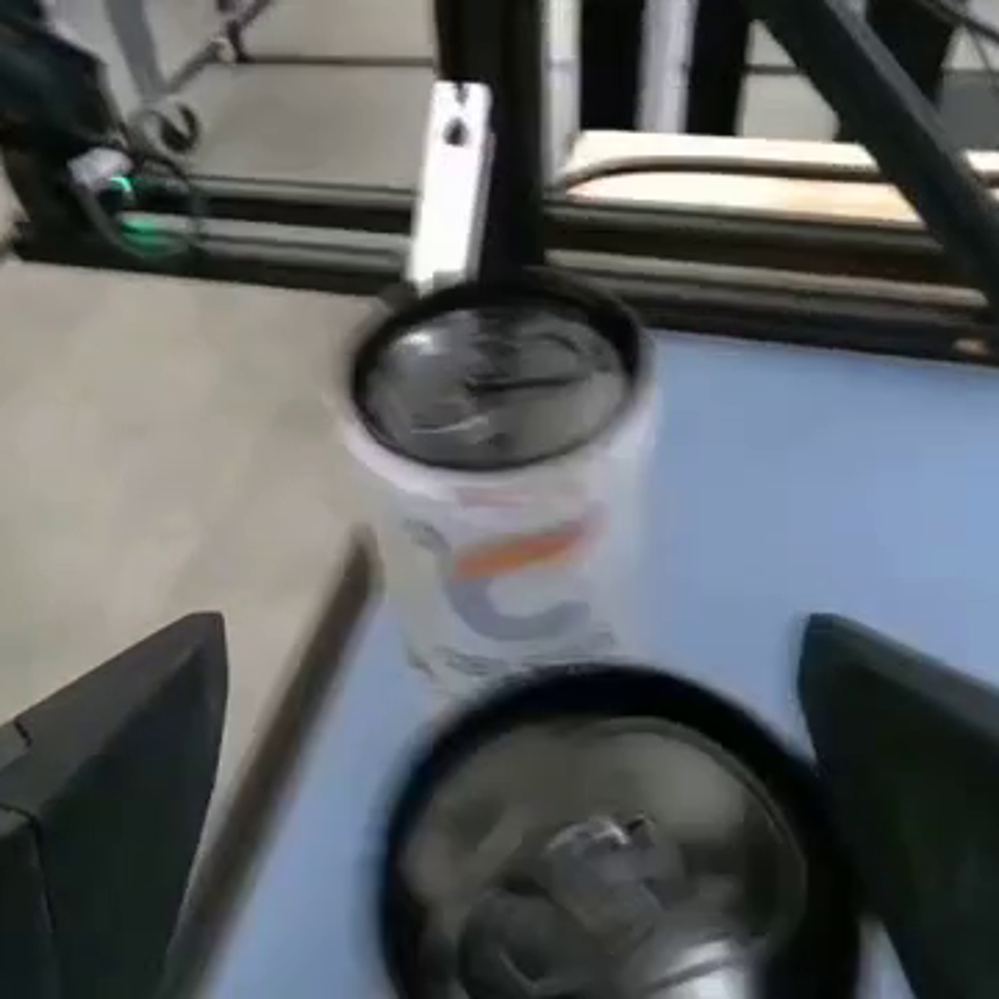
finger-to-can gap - 5.9 cm
